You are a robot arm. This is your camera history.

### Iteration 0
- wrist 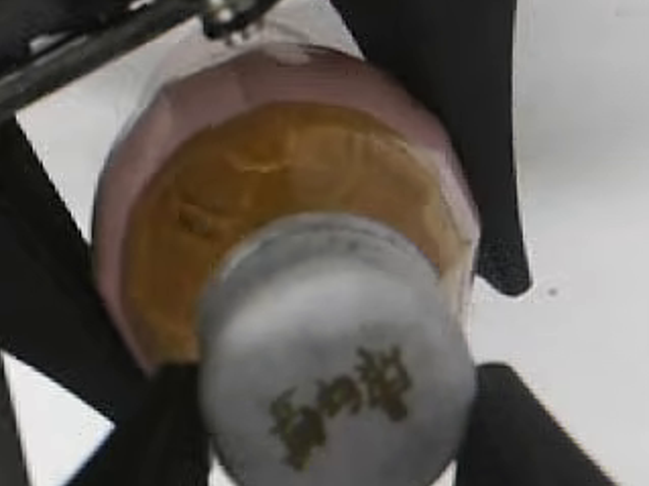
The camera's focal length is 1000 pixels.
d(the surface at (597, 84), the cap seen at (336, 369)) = 24.6 cm.
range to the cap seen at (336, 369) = 9.7 cm.
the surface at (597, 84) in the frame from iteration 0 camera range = 31.8 cm.
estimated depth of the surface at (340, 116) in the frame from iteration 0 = 13.7 cm.

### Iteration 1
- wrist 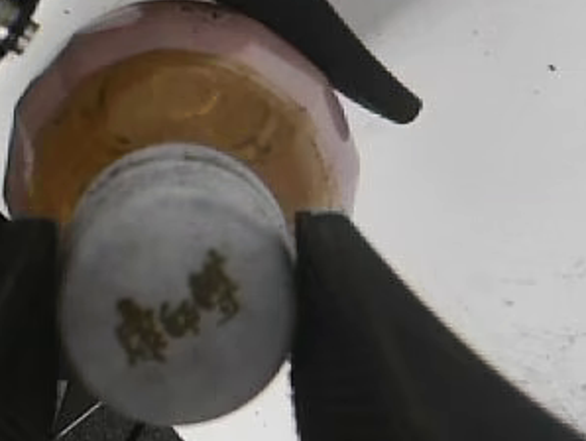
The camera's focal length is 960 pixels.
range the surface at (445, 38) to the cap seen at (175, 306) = 23.4 cm.
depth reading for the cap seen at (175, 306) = 10.8 cm.
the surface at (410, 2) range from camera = 31.7 cm.
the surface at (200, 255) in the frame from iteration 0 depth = 13.2 cm.
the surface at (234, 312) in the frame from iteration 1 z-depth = 10.9 cm.

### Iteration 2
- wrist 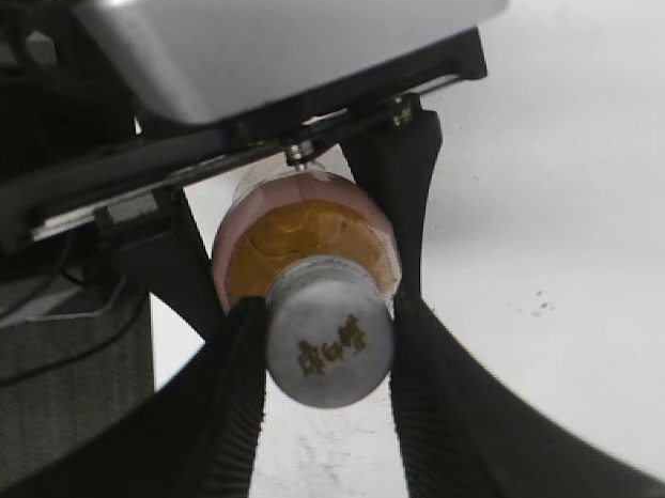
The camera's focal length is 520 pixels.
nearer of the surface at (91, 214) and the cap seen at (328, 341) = The cap seen at (328, 341).
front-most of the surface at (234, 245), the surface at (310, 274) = The surface at (310, 274).

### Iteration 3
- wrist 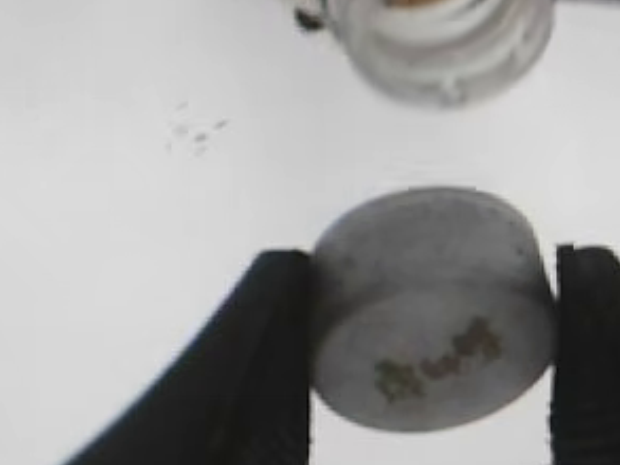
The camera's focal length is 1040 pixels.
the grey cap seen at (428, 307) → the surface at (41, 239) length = 32.1 cm.
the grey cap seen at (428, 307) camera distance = 11.3 cm.
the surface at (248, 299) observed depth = 10.6 cm.
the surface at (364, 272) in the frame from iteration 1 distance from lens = 10.3 cm.
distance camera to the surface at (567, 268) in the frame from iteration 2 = 35.0 cm.
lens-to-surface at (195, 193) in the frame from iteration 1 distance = 10.7 cm.
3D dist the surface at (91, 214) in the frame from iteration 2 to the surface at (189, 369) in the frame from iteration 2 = 8.4 cm.
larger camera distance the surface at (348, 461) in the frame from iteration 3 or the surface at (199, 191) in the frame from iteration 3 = The surface at (348, 461) in the frame from iteration 3.
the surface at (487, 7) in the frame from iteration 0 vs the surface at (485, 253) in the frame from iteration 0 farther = The surface at (485, 253) in the frame from iteration 0.
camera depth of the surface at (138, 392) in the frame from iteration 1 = 11.0 cm.
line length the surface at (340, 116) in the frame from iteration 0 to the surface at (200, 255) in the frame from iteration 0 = 2.7 cm.
